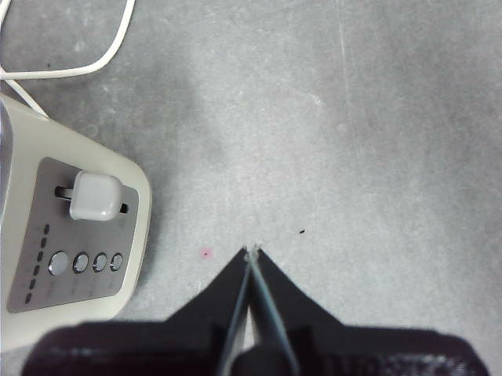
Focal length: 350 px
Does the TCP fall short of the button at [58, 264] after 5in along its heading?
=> no
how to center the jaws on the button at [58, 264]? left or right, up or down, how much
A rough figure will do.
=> That's 5in to the left and 2in down.
